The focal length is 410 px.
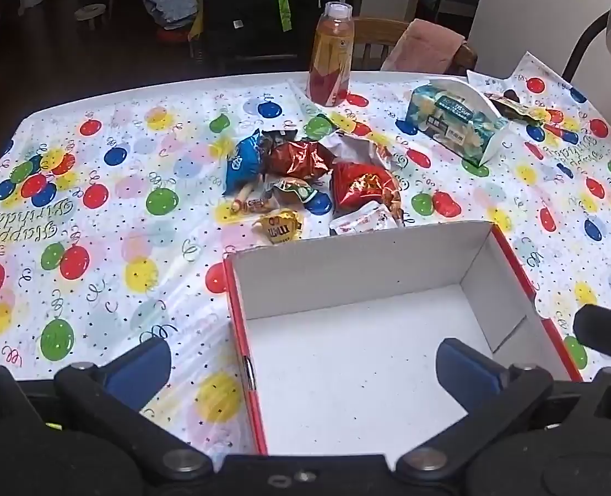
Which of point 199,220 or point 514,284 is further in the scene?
point 199,220

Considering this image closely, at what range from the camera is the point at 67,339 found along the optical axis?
385 millimetres

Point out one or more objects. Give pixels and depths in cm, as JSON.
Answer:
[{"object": "empty red-edged white cardboard box", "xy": [370, 350], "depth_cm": 41.5}]

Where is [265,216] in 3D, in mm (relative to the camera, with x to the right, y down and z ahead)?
(-51, -41, 522)

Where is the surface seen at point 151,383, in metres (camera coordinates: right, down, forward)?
(-0.049, 0.043, 0.119)

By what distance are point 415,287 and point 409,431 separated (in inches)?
6.48

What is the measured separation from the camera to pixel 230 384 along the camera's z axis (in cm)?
38.0

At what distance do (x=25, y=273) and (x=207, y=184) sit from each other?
10.82 inches

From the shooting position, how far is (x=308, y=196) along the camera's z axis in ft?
1.709

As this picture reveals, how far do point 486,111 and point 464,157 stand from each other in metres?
0.088

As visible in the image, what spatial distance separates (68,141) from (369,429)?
625 millimetres

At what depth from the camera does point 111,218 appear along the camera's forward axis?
0.498 m

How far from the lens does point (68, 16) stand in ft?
9.330

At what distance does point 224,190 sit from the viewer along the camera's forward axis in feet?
1.782

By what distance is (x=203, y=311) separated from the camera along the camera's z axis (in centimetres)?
42.8

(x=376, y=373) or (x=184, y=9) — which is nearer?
(x=376, y=373)

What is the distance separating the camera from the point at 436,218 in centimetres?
54.4

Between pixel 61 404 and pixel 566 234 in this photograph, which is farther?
pixel 566 234
